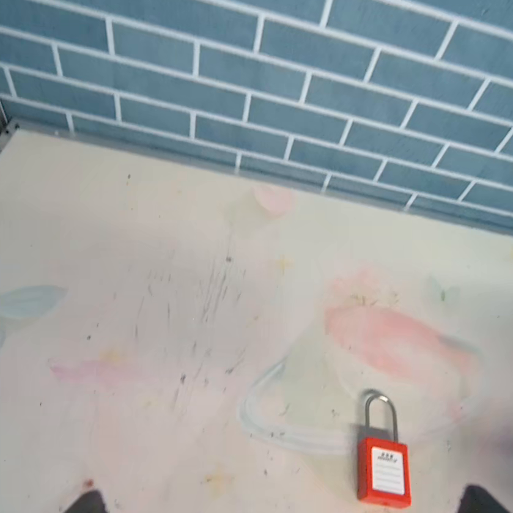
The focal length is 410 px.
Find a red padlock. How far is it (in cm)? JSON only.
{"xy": [382, 472], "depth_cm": 34.1}
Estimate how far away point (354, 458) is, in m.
0.363
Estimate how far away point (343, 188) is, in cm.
58.2
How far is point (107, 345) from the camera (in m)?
0.373
